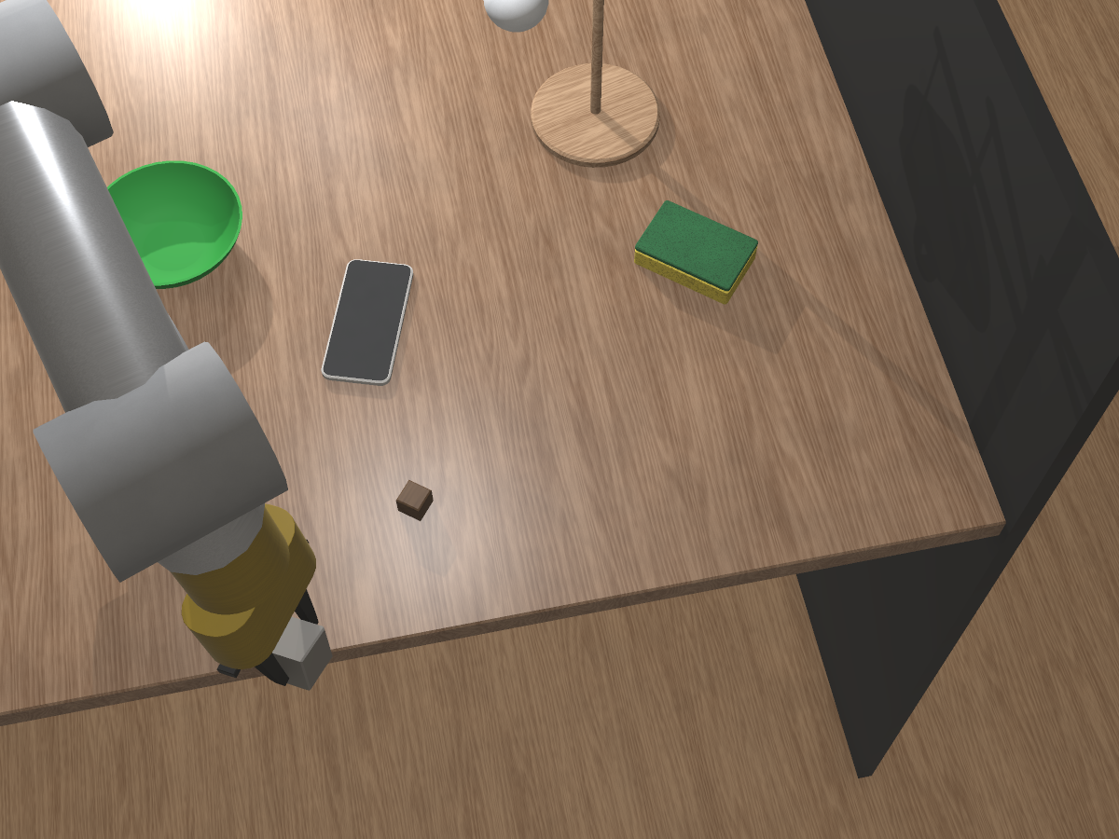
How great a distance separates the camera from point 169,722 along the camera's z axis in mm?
2176

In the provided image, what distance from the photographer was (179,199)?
5.190 feet

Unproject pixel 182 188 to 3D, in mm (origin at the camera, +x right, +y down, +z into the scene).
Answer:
(-400, -245, 1579)

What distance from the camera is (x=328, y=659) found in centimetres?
111.2

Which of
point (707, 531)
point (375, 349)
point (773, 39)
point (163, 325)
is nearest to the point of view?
point (163, 325)

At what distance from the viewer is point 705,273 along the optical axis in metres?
1.511

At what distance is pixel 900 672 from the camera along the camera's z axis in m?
1.834

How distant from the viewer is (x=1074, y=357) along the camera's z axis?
1.201 m

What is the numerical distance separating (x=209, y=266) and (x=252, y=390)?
15.3 cm

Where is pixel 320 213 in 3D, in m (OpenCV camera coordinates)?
(-0.255, -0.220, 1.588)

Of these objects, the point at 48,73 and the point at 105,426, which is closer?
the point at 105,426

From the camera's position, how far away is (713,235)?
1.534 meters

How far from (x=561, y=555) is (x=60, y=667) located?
0.465 meters

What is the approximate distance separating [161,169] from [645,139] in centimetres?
51.7

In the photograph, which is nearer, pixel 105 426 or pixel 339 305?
pixel 105 426

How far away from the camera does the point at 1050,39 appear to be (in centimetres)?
282.1

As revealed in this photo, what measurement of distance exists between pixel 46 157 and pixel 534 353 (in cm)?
66.4

